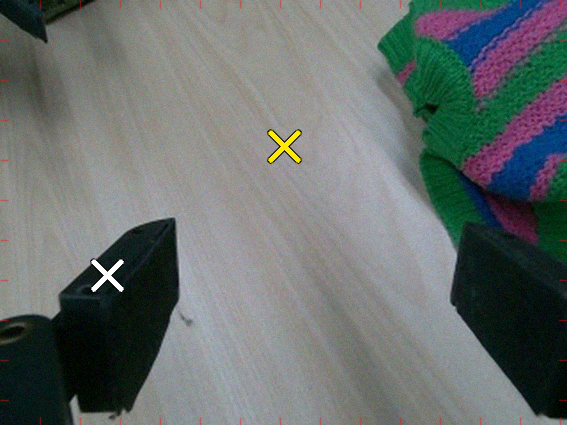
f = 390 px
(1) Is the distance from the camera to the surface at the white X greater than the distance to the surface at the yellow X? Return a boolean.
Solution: False
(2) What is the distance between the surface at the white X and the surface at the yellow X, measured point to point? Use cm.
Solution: 17.1 centimetres.
